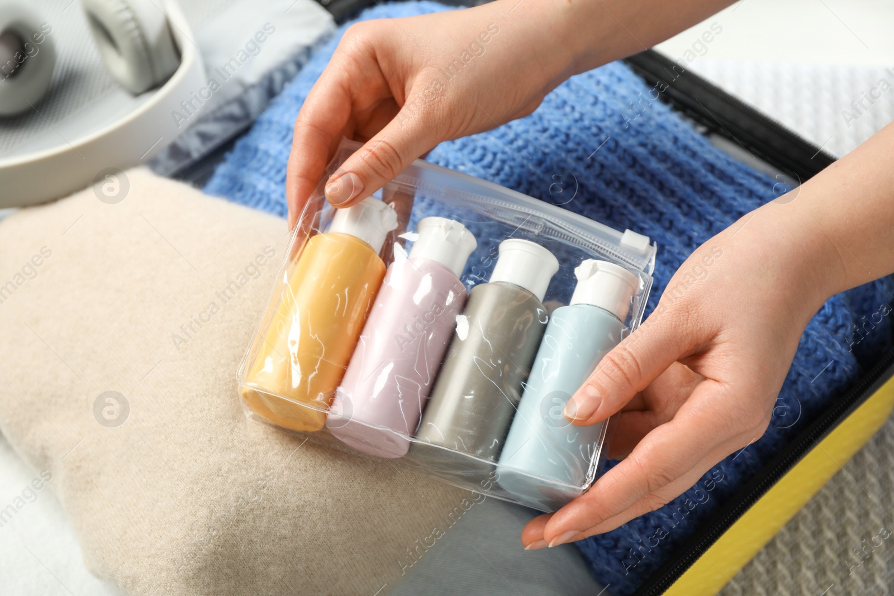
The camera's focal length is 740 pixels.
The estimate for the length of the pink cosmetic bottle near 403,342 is 10.2 centimetres.
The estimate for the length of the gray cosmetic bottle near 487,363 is 10.2 centimetres.
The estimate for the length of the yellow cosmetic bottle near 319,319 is 10.1 centimetres.
